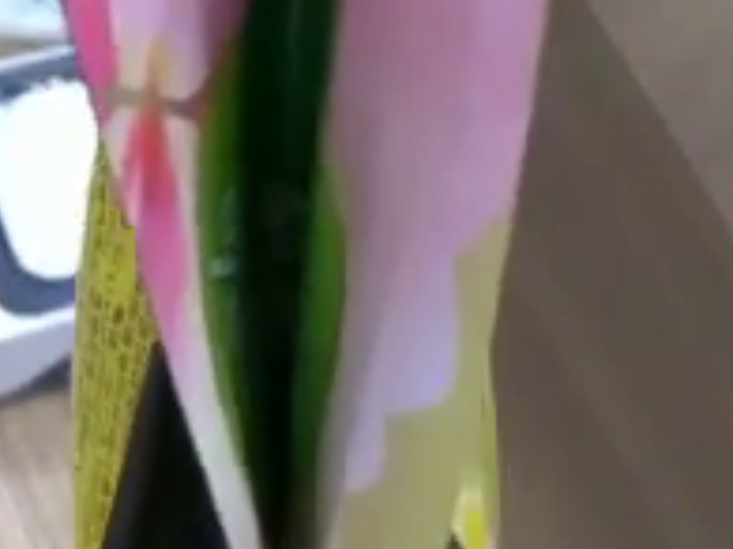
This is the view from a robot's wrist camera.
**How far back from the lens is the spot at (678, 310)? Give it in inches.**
21.7 in.

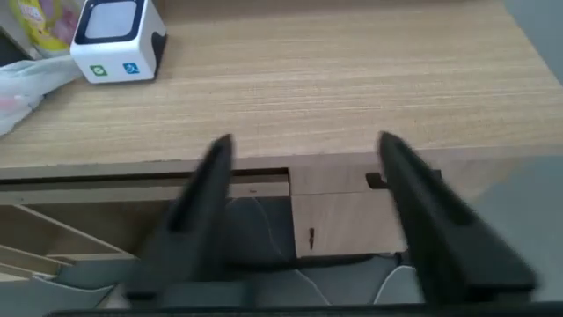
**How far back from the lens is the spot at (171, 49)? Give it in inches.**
16.5 in.

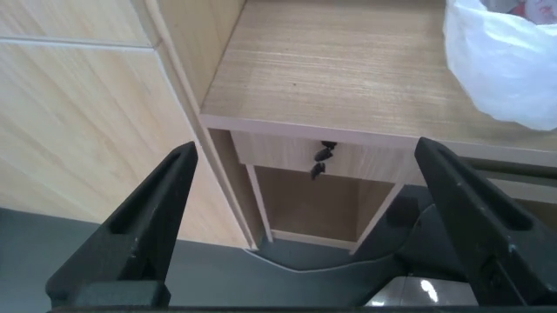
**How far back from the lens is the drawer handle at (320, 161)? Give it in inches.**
15.7 in.

